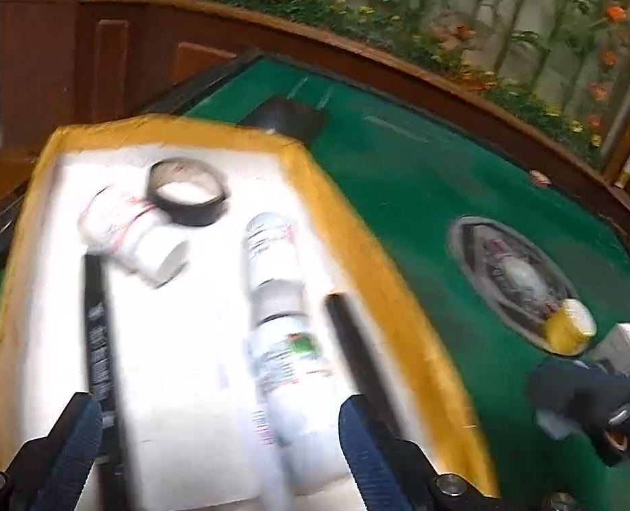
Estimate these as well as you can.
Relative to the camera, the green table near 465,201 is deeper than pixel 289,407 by 0.32m.
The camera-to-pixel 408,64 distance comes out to 1.28m.
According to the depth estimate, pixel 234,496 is 0.15m from the camera.
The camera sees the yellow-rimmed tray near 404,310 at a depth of 0.22m.
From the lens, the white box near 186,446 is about 0.16m away.
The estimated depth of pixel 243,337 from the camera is 0.22m.
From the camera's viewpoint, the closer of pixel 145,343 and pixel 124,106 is pixel 145,343.
